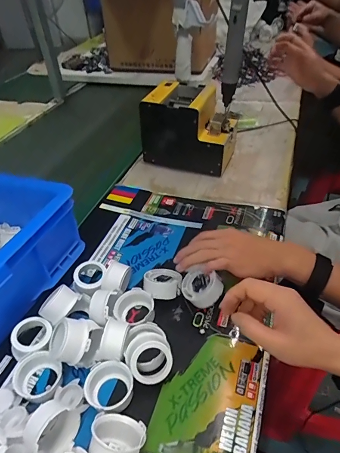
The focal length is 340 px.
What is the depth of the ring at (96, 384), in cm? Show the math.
Edge pixels: (108, 360), (108, 412)
Real size ≈ 5.9 cm
Size in the image = 412 - 360 = 52 px
Depth = focal length * real size / size in the image = 340 * 5.9 / 52 = 38.6 cm
